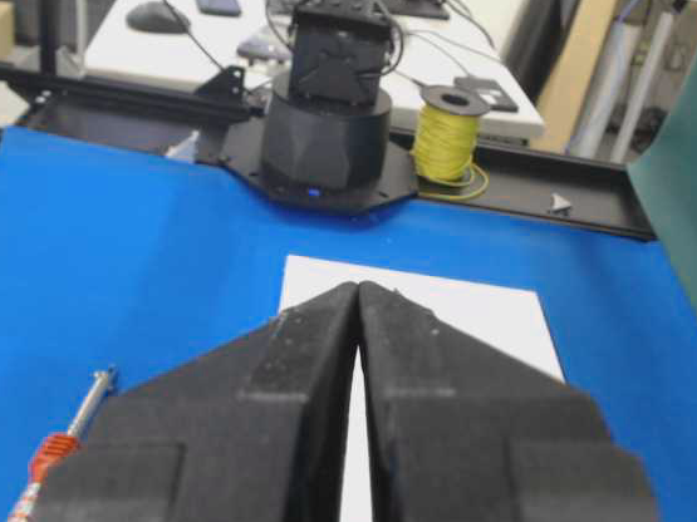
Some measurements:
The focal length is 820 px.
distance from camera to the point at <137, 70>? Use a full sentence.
From where the picture was taken, the point at <137, 70> is about 1.105 metres away.
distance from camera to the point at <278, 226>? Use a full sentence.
From where the picture was taken, the point at <278, 226> is about 0.778 metres away.
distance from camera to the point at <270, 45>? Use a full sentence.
From where the picture was taken, the point at <270, 45> is about 1.225 metres away.
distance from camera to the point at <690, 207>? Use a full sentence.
From where the picture was taken, the point at <690, 207> is about 0.763 metres away.
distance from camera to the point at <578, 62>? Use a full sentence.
From where the picture was taken, the point at <578, 62> is about 2.327 metres away.
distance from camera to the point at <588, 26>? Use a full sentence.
From where the picture was taken, the point at <588, 26> is about 2.283 metres away.
